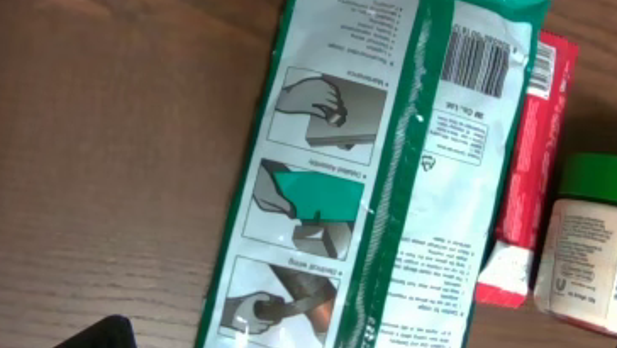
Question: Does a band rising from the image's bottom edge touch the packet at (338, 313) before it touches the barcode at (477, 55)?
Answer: yes

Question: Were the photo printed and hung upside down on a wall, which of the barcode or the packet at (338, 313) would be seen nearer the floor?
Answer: the barcode

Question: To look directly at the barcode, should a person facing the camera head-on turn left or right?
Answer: left

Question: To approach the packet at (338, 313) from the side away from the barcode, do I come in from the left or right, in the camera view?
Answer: left

